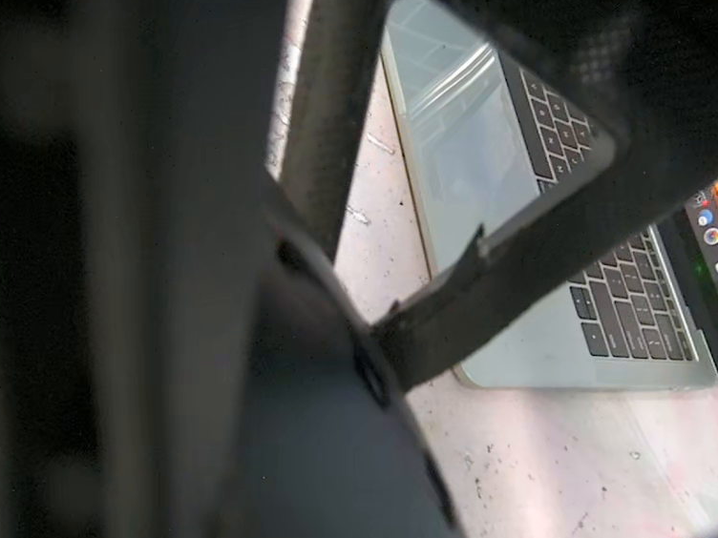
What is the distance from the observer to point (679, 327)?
1.254 feet

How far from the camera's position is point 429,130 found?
0.32m

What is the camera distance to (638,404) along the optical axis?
341 millimetres

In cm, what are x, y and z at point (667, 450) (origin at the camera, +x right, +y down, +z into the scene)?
(16.4, 9.0, 34.0)

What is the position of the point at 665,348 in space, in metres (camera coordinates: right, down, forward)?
(0.173, 0.042, 0.363)

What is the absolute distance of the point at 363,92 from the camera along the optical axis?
0.09 meters

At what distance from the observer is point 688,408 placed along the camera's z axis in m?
0.37

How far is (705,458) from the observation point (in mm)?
358

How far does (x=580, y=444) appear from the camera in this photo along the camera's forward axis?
0.987ft

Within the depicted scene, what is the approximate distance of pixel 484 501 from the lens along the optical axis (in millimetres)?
255

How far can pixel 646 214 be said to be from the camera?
0.09 metres
